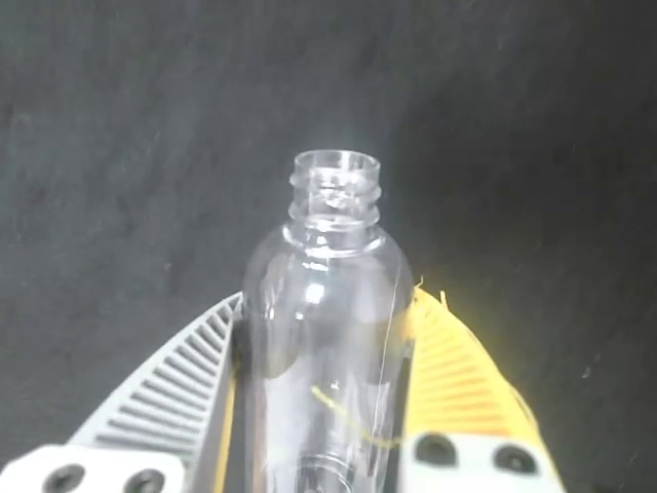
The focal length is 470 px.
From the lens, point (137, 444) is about 3.1 inches away.
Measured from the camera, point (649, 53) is 6.2 inches away.
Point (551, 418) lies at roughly 7.8 inches from the camera.
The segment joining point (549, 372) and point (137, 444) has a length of 6.7 inches.
